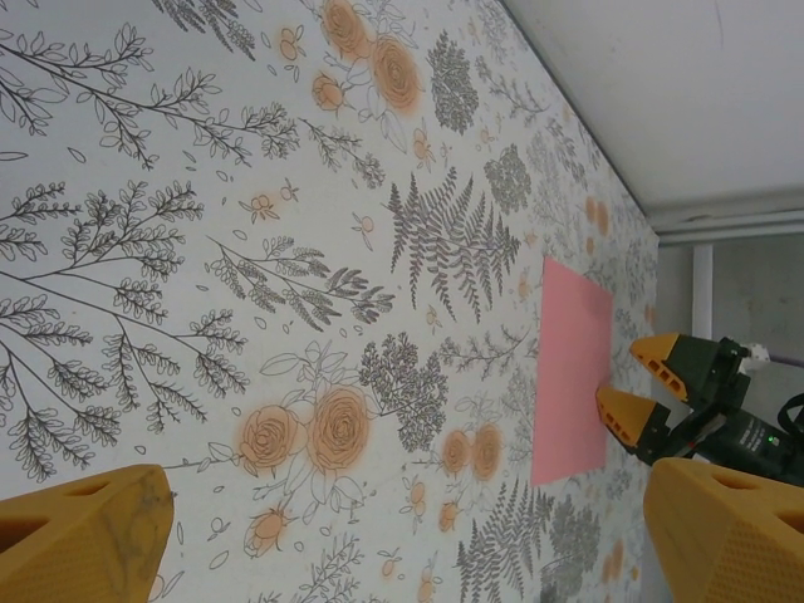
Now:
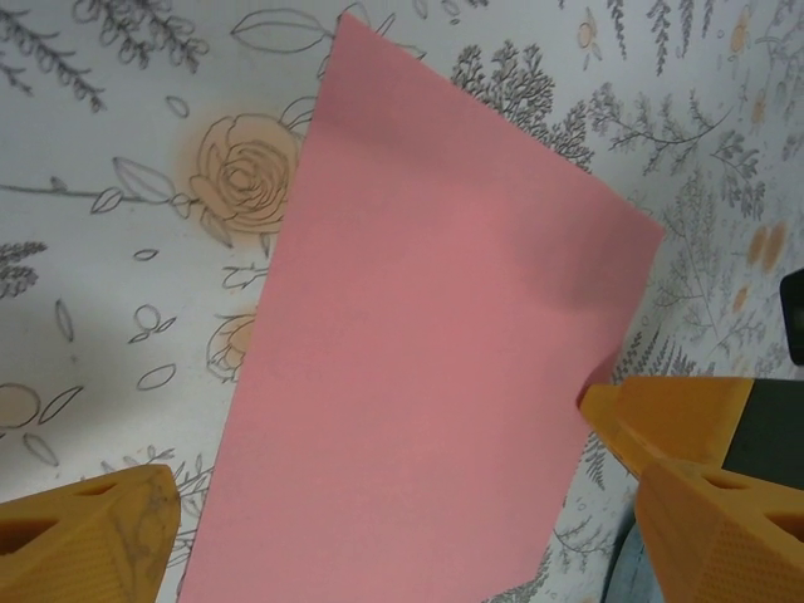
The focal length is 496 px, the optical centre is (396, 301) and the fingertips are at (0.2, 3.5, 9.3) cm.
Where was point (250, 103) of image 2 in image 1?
[266, 401]
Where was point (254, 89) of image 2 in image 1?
[269, 394]
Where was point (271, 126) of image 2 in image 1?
[276, 409]
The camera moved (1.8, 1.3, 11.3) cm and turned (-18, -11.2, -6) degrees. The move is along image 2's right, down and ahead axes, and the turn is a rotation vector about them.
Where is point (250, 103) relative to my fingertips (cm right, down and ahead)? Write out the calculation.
Match in image 1: (266, 401)
Lens distortion: small
With the camera's turn undone = (266, 401) rotated by (18, 11.2, 6) degrees = (366, 234)
Disparity in y = 234 - 103 = 131 px
Pixels from centre = 234 - 301 = -67 px
Depth = (focal length * move down - pixels from centre * move ahead) / disparity = (496 * 1.3 - (-67) * 11.3) / 131 = (644.8 - (-757.1)) / 131 = 1401.9 / 131 = 10.7 cm
Right of the camera = (x - centre x) * depth / focal length = (250 - 396) * 10.7 / 496 = -3.1 cm
Down from the camera = (y - centre y) * depth / focal length = (103 - 301) * 10.7 / 496 = -4.3 cm
Offset = (right, down, depth) - fingertips = (-3.1, -4.3, 10.7) - (0.2, 3.5, 9.3) = (-3.3, -7.8, 1.4) cm
Between the fingers? no
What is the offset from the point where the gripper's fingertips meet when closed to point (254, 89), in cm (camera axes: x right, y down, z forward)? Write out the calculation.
Match in image 1: (269, 394)
Lens distortion: small
With the camera's turn undone = (269, 394) rotated by (18, 11.2, 6) degrees = (369, 228)
Disparity in y = 228 - 89 = 139 px
Pixels from centre = 228 - 301 = -73 px
Depth = (focal length * move down - pixels from centre * move ahead) / disparity = (496 * 1.3 - (-73) * 11.3) / 139 = (644.8 - (-824.9)) / 139 = 1469.7 / 139 = 10.6 cm
Right of the camera = (x - centre x) * depth / focal length = (254 - 396) * 10.6 / 496 = -3.0 cm
Down from the camera = (y - centre y) * depth / focal length = (89 - 301) * 10.6 / 496 = -4.5 cm
Offset = (right, down, depth) - fingertips = (-3.0, -4.5, 10.6) - (0.2, 3.5, 9.3) = (-3.2, -8.0, 1.3) cm
Between the fingers? no
